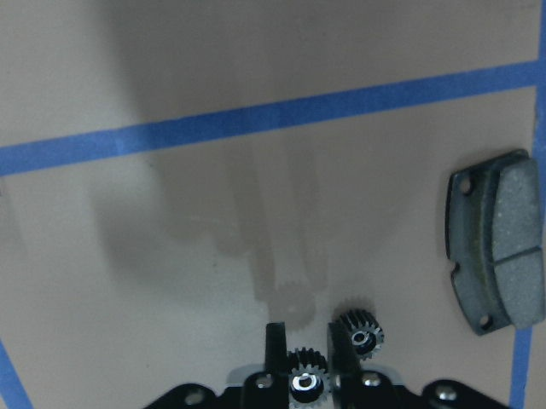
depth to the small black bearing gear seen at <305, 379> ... 160mm
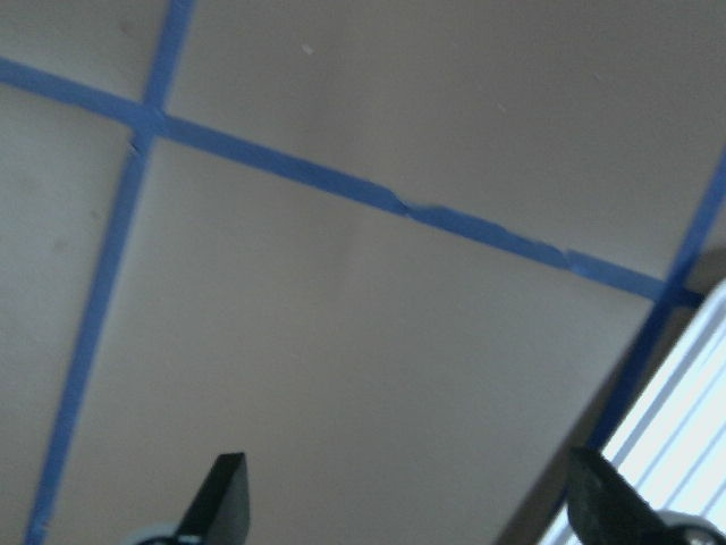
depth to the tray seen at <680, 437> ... 248mm
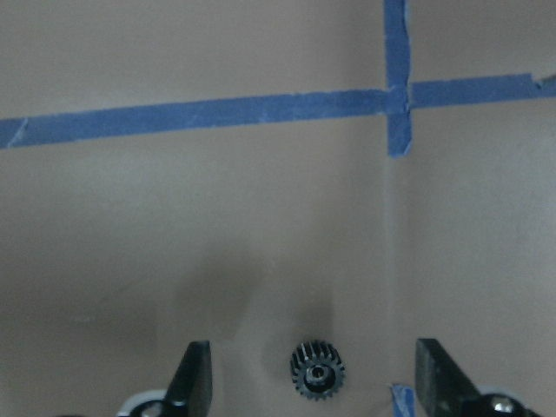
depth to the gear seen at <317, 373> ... 172mm
